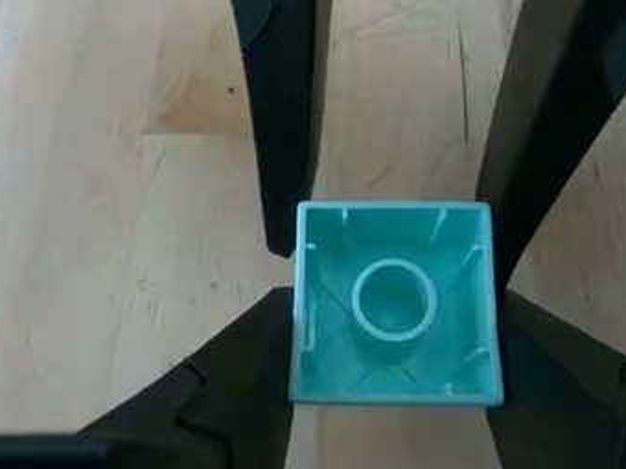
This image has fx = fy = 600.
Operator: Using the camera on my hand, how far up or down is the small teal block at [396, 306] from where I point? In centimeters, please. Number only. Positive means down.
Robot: -0.6
